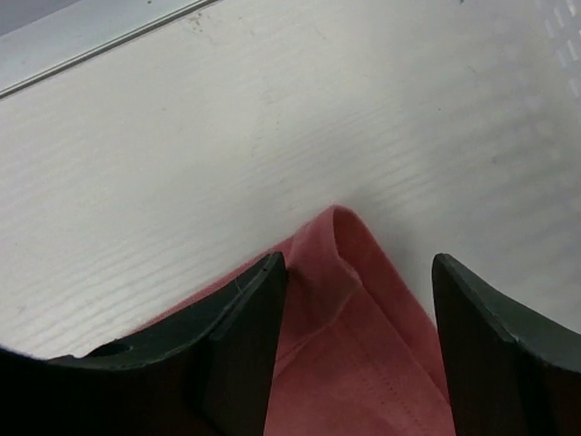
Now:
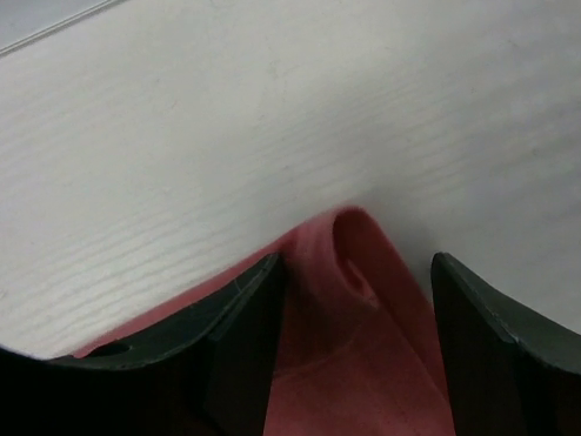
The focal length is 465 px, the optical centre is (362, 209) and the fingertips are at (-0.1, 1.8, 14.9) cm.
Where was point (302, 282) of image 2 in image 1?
[301, 279]
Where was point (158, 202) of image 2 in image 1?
[166, 217]
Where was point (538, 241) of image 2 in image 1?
[502, 235]
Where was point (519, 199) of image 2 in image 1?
[484, 199]
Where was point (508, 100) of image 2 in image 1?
[470, 116]
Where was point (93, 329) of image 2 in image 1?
[107, 336]
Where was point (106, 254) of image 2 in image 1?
[119, 266]
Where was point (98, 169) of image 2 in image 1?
[110, 190]
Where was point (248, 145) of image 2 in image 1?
[247, 163]
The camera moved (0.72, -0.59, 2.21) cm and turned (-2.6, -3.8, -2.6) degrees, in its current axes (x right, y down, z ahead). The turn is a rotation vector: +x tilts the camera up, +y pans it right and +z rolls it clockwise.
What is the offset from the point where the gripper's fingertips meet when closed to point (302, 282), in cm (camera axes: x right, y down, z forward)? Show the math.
Same point in image 1: (301, 279)
Lens distortion: small
Corrected for the turn = (301, 279) rotated by (2.6, 3.8, 2.6) degrees = (330, 255)
Parallax in x = 330 − 302 = 28 px
Pixels from centre = 330 − 362 = -32 px
Depth = (focal length × move right − pixels from centre × move ahead) ÷ parallax = (465 × 0.72 − (-32) × 2.21) ÷ 28 = (334.8 − (-70.72)) ÷ 28 = 405.52 ÷ 28 = 14.5 cm
Right of the camera = (x − centre x) × depth ÷ focal length = (302 − 362) × 14.5 ÷ 465 = -1.9 cm
Down from the camera = (y − centre y) × depth ÷ focal length = (282 − 209) × 14.5 ÷ 465 = 2.3 cm
From the fingertips = (right, down, depth) − fingertips = (-1.9, 2.3, 14.5) − (-0.1, 1.8, 14.9) = (-1.8, 0.5, -0.4) cm
Between the fingers? yes
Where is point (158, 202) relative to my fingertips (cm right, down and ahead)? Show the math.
Same point in image 1: (166, 217)
Lens distortion: small
Corrected for the turn = (166, 217) rotated by (2.6, 3.8, 2.6) degrees = (202, 188)
Parallax in x = 202 − 158 = 44 px
Pixels from centre = 202 − 362 = -160 px
Depth = (focal length × move right − pixels from centre × move ahead) ÷ parallax = (465 × 0.72 − (-160) × 2.21) ÷ 44 = (334.8 − (-353.6)) ÷ 44 = 688.4 ÷ 44 = 15.6 cm
Right of the camera = (x − centre x) × depth ÷ focal length = (158 − 362) × 15.6 ÷ 465 = -6.8 cm
Down from the camera = (y − centre y) × depth ÷ focal length = (202 − 209) × 15.6 ÷ 465 = -0.2 cm
From the fingertips = (right, down, depth) − fingertips = (-6.8, -0.2, 15.6) − (-0.1, 1.8, 14.9) = (-6.7, -2.0, 0.7) cm
Between the fingers? no
